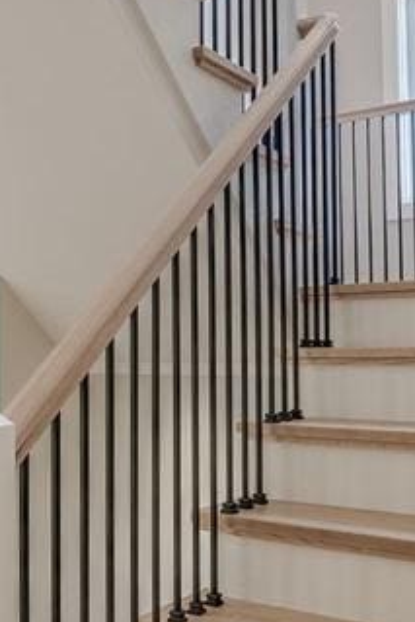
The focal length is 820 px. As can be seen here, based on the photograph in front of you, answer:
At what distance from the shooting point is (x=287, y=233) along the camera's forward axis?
291 cm

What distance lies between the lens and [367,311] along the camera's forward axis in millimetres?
2771

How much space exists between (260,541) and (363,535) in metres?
0.26

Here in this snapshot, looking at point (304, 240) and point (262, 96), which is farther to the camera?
point (304, 240)

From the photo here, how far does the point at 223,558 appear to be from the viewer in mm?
1951

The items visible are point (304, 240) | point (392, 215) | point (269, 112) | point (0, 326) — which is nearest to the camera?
point (269, 112)

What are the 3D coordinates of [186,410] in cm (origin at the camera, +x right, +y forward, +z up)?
(-9, 347, -43)

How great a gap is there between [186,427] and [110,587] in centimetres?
195

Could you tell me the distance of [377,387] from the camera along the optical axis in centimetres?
241

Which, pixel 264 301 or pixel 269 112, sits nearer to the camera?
pixel 269 112

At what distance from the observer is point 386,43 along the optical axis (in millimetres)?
5403

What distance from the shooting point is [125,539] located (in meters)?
3.31

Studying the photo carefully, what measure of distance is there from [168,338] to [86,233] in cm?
47

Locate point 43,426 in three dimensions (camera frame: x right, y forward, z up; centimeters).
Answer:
(-26, 127, -18)

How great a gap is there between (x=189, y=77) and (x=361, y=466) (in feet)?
3.97

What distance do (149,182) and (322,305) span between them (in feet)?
2.30

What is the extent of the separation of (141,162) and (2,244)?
0.85 metres

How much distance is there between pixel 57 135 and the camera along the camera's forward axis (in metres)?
2.61

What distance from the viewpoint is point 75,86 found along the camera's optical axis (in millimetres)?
2458

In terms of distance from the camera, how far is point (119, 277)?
1.54 metres

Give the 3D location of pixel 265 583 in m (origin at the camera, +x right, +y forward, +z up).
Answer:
(0.14, 1.86, -0.64)

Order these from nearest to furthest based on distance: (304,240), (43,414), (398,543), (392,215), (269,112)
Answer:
1. (43,414)
2. (398,543)
3. (269,112)
4. (304,240)
5. (392,215)

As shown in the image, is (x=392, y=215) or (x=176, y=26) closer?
(x=176, y=26)
